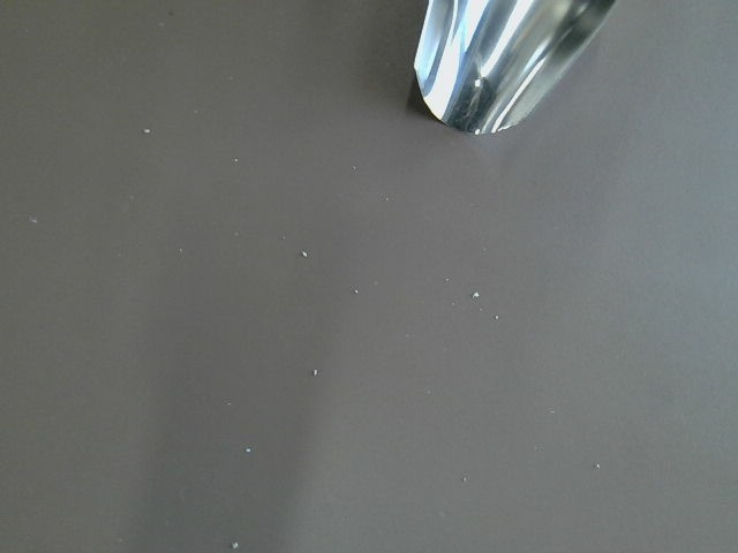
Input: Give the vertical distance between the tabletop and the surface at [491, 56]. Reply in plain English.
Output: It's 2.0 cm up.
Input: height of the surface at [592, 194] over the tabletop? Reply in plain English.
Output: It's 0.0 cm up.
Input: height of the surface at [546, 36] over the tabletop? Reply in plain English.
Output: Its height is 2.4 cm.
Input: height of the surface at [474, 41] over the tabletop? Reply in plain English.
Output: Its height is 2.1 cm.
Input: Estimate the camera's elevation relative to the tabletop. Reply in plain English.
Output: It's 31.0 cm up.
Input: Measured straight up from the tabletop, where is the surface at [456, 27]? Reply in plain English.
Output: Its height is 2.2 cm.
